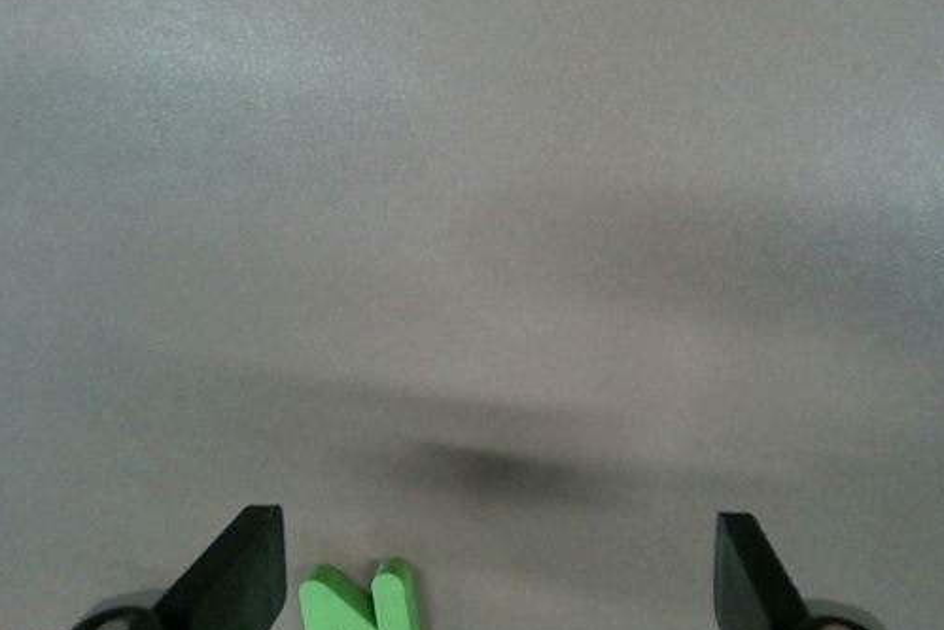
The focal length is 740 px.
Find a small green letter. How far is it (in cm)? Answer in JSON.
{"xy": [341, 615], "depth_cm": 20.0}
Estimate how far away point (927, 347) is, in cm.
19.2
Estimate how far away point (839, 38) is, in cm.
18.2
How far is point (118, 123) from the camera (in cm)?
19.0
